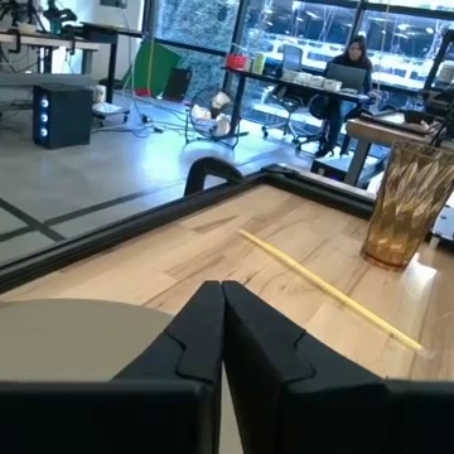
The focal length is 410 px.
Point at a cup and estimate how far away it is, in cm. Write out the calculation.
Pixel: (425, 168)
Edge pixels: (394, 271), (431, 146)
Size in pixels = sqrt((431 - 394)**2 + (271 - 146)**2) = 130 px
True size ~ 16.6 cm
Distance = focal length * true size / size in pixels = 410 * 16.6 / 130 = 52.4 cm
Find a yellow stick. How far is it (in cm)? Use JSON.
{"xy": [262, 245], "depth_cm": 54.4}
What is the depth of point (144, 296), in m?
0.399
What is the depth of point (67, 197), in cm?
260.2
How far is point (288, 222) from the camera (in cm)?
63.3
